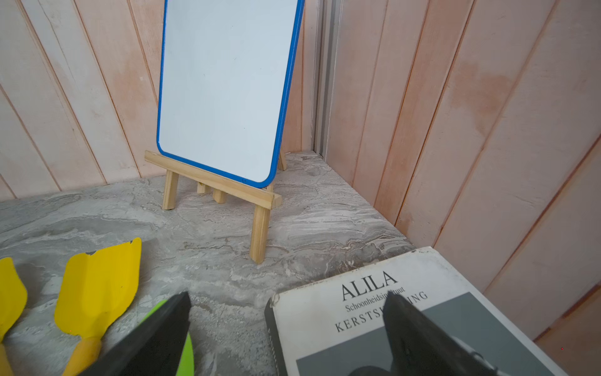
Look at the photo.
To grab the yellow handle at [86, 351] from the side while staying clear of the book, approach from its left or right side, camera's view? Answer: Left
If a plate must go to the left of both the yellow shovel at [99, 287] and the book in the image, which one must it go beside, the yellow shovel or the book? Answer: The yellow shovel
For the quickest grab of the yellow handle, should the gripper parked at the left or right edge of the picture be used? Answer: Left
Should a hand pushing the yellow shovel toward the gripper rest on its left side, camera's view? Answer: Yes
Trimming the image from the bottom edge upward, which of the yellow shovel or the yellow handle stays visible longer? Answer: The yellow shovel
